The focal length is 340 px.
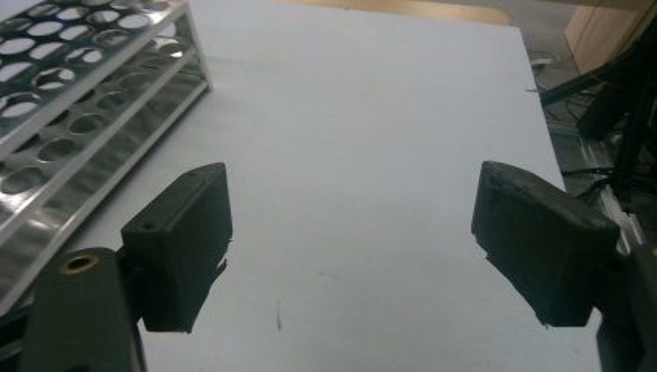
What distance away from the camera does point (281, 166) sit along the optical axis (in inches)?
9.38

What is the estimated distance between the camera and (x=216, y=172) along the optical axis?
92 mm

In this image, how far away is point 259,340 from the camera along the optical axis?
0.162 m

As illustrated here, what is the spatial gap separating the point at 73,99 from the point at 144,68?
0.075 metres

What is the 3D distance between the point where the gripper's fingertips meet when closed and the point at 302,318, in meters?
0.085

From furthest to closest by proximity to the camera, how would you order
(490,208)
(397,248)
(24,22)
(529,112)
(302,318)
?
(529,112) → (24,22) → (397,248) → (302,318) → (490,208)

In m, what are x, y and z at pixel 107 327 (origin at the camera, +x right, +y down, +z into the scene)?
(-0.034, 0.022, 0.051)

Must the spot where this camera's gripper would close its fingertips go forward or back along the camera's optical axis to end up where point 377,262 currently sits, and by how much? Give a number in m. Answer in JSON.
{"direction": "forward", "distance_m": 0.076}

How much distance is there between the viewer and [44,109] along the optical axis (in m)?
0.161

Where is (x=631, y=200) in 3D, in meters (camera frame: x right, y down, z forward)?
(1.070, 0.053, 1.180)

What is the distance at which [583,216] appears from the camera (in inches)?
2.69

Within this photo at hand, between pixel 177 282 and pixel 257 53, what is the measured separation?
313mm

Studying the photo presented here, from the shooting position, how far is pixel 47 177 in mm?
172

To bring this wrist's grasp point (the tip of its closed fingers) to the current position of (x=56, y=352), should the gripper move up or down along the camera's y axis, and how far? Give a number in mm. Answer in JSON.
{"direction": "down", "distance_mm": 17}

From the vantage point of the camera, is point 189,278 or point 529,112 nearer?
point 189,278

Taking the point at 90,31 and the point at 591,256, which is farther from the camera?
the point at 90,31

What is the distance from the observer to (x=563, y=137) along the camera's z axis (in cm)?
142.9

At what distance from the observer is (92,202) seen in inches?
7.83

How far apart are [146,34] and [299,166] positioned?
129 mm

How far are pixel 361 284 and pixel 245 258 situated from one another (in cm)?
6.7

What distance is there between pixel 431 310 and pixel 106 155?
8.52 inches

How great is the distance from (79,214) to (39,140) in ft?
0.152

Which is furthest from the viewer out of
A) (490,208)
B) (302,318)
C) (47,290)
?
(302,318)

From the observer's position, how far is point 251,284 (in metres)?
0.181

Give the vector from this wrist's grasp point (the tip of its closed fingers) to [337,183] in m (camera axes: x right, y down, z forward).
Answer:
(-0.003, -0.008, 0.115)

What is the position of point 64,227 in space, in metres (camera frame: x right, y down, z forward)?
(-0.146, 0.023, 0.185)

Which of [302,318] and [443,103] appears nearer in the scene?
[302,318]
